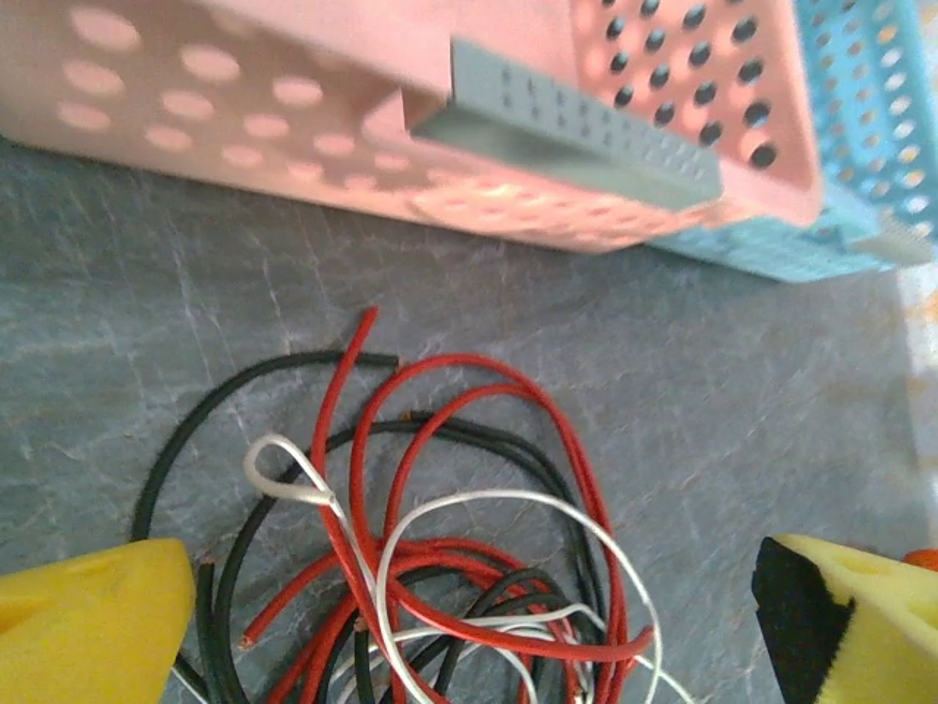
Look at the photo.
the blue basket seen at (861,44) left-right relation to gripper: Right
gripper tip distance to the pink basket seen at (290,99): 9 cm
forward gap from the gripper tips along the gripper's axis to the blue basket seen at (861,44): 32 cm
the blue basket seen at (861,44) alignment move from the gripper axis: Right 23 cm, up 9 cm
